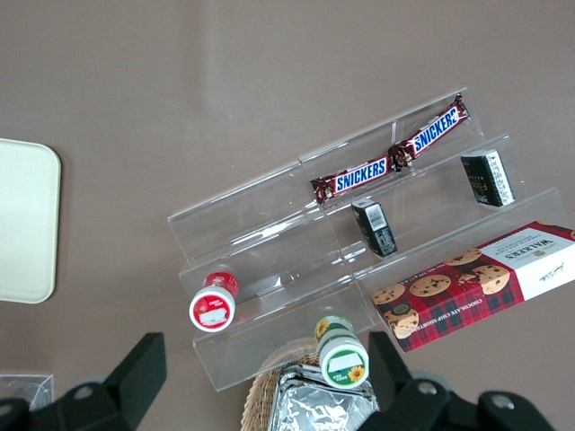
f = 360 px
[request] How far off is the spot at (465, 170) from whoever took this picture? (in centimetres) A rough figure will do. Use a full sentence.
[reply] The distance between the lens and the spot at (465, 170) is 52 cm.
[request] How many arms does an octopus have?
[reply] An octopus has eight arms.
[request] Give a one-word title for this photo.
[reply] Snacks
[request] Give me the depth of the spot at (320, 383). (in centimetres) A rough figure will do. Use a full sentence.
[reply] The spot at (320, 383) has a depth from the camera of 51 cm.
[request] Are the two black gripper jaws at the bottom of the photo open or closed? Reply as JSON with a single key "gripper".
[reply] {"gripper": "open"}
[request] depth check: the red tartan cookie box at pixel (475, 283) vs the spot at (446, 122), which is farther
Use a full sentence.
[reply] Of the two, the red tartan cookie box at pixel (475, 283) and the spot at (446, 122), the farther is the spot at (446, 122).
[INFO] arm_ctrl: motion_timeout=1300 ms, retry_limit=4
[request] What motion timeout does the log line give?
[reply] The motion timeout is 1300 ms.
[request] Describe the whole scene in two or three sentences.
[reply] A clear plastic tiered stand sits on a plain grey-brown surface, holding chocolate bars, two small black boxes, small bottles and a red plaid cookie box. Below it is a woven basket with a shiny silver packet in it, and a pale rounded panel lies at the left edge. Dark parts of a robot gripper show along the bottom.
